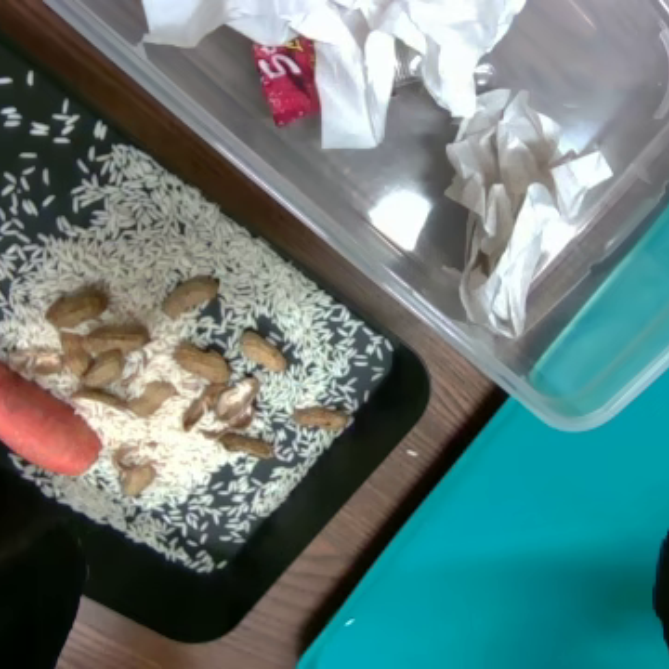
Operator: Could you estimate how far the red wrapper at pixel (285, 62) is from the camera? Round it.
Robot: Approx. 22 cm.
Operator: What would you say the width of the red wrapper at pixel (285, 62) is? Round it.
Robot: Approx. 2 cm.
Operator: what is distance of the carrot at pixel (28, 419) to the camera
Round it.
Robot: Approx. 27 cm.
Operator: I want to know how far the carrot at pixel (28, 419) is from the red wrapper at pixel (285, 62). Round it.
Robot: Approx. 19 cm.
